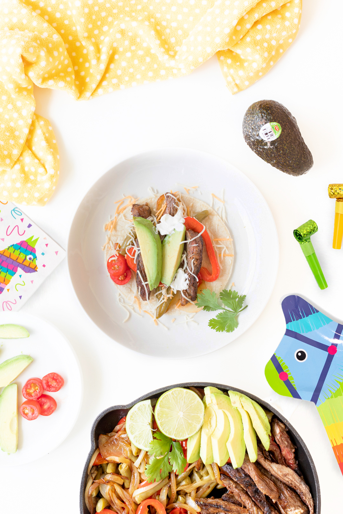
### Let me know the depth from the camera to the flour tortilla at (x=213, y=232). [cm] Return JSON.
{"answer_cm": 46.9}

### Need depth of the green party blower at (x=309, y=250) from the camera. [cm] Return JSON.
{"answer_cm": 44.2}

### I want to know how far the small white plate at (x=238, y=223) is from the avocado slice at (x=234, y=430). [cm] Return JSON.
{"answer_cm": 23.5}

